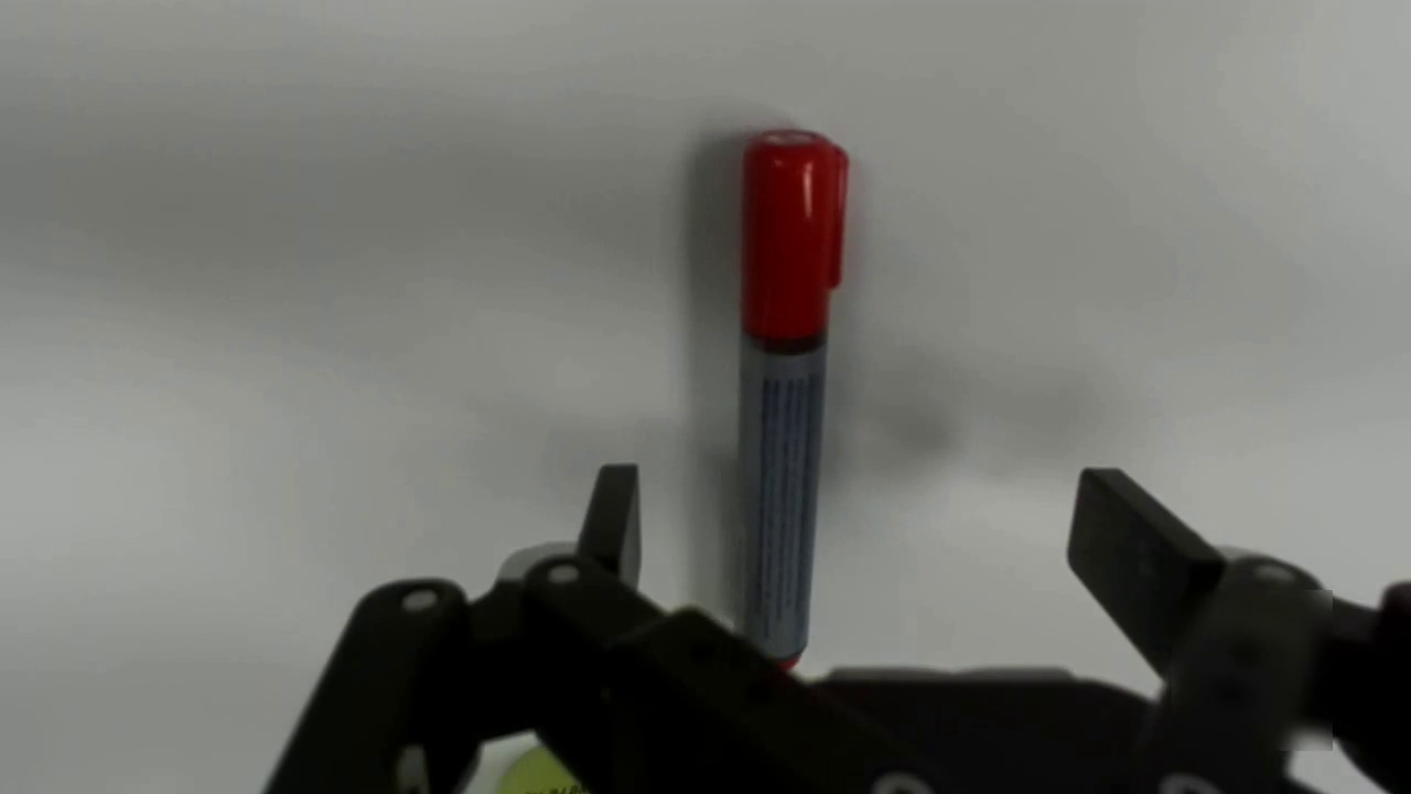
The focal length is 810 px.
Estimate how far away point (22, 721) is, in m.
0.25
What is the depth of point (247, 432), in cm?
19.6
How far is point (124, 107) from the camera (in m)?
0.16
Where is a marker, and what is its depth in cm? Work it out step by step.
Location: (784, 429)
Edge pixels: (739, 397), (823, 400)
Apparent size = √((823 − 739)² + (400 − 397)²) = 84 px
Real size ≈ 1.8 cm
Distance = focal length × real size ÷ apparent size = 810 × 1.8 ÷ 84 = 17.4 cm
